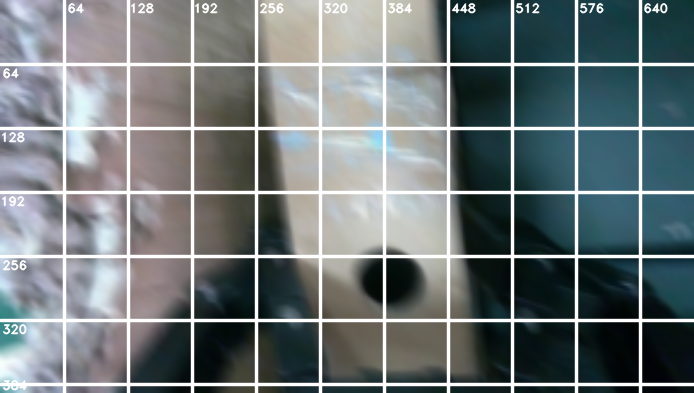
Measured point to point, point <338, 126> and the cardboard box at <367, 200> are 2.6 cm apart.
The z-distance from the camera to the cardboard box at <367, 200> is 12.4 cm.
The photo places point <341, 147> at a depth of 12.5 cm.
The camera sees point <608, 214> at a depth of 20.9 cm.
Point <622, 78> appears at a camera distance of 20.0 cm.
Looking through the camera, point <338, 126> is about 12.5 cm away.
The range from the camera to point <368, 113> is 12.3 cm.
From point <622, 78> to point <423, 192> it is 15.9 cm.
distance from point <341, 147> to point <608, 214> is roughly 17.0 cm
